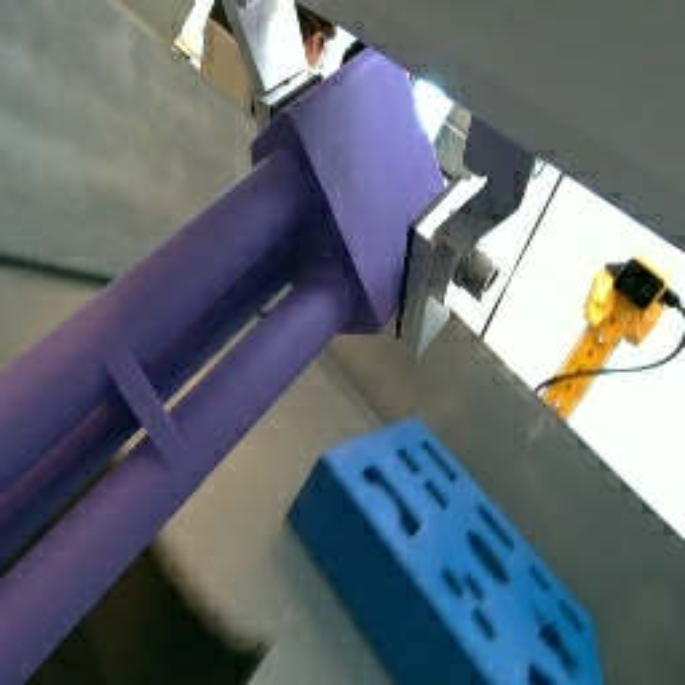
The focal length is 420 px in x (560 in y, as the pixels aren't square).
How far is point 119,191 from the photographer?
37.9cm

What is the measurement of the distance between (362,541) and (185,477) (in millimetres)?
205

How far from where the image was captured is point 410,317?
12.3cm

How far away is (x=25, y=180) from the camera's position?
0.311 m

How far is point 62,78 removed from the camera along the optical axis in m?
0.344

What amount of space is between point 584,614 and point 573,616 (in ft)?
0.088

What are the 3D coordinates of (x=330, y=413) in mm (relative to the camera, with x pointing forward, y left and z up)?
(481, 5, -61)

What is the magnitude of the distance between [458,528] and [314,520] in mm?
136

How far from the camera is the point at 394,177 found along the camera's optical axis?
0.396 ft

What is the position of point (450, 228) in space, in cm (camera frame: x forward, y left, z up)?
(10.7, -3.0, 2.2)

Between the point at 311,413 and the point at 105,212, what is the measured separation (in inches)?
9.57

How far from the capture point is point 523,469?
19.35 inches

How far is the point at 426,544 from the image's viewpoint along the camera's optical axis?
0.301 meters

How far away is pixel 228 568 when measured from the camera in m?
0.246

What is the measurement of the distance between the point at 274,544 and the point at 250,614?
0.051 meters

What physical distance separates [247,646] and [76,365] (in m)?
0.089

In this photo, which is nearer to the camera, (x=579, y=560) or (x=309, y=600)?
(x=309, y=600)

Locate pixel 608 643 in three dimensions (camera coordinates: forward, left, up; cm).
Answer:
(43.6, -28.9, -23.8)

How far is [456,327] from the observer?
54.1 centimetres

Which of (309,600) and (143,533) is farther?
(309,600)

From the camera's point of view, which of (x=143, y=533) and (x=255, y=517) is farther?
(x=255, y=517)

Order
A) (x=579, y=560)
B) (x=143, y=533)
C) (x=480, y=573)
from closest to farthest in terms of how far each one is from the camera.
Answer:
(x=143, y=533)
(x=480, y=573)
(x=579, y=560)

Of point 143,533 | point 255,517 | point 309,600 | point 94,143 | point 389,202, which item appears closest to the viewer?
point 143,533
